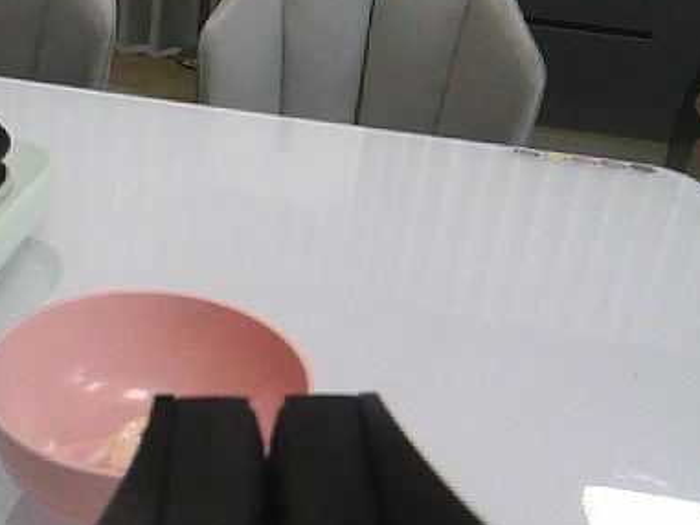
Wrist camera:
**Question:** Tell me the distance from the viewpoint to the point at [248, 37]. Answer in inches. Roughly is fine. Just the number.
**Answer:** 49

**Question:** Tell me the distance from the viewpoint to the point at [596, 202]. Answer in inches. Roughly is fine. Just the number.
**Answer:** 32

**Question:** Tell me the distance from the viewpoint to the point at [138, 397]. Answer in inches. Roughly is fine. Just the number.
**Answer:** 16

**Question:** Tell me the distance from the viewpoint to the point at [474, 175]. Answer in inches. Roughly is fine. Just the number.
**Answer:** 33

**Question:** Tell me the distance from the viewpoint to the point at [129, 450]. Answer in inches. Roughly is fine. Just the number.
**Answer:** 15

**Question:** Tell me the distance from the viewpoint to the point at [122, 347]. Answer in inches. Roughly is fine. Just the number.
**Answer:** 16

